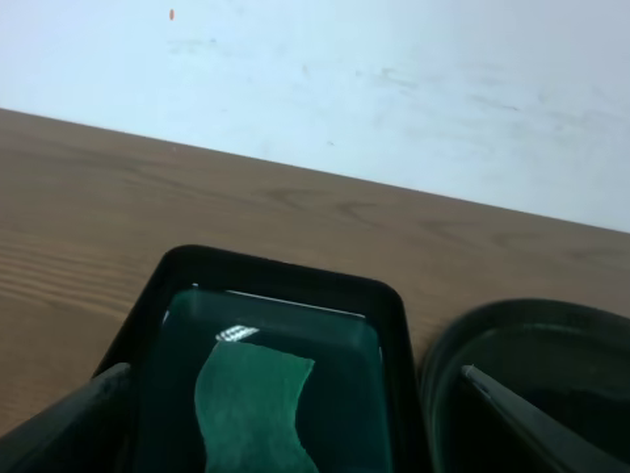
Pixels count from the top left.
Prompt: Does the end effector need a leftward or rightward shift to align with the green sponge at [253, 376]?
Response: Should be left.

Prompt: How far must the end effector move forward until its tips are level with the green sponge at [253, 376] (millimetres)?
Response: The green sponge at [253, 376]: 124 millimetres.

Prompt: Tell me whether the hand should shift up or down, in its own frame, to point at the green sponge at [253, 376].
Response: Go down.

